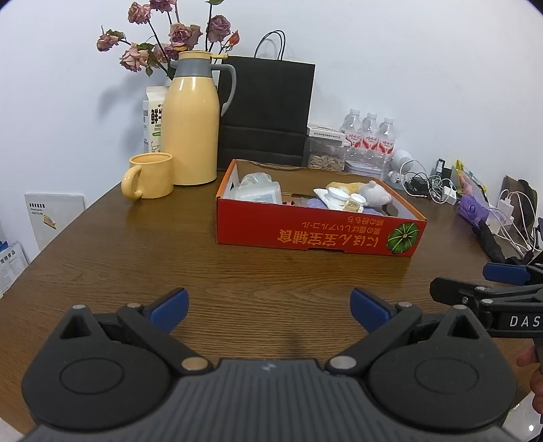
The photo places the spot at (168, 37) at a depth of five hundred eighty-five millimetres.
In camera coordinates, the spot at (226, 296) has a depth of two hundred sixty-nine millimetres.
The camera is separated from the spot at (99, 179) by seven hundred eighty-eight millimetres.
